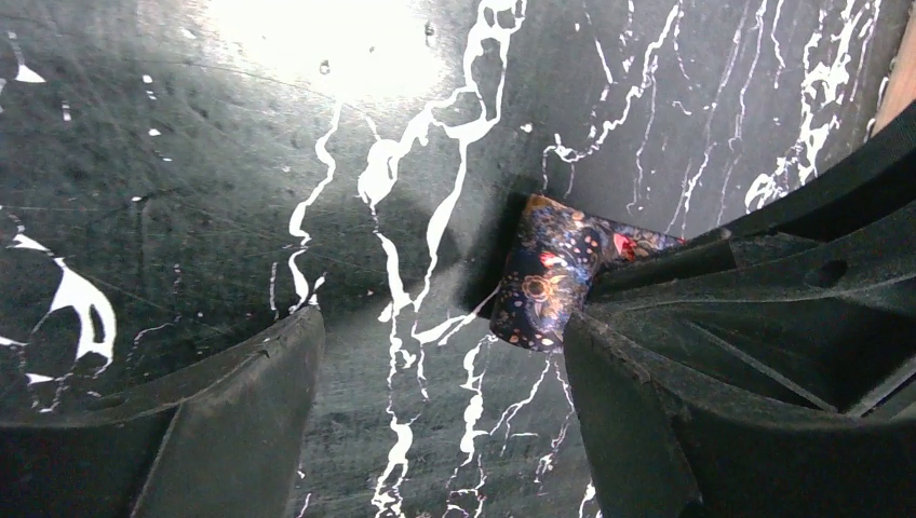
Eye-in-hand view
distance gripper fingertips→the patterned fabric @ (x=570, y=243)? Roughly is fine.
Approx. 0.05 m.

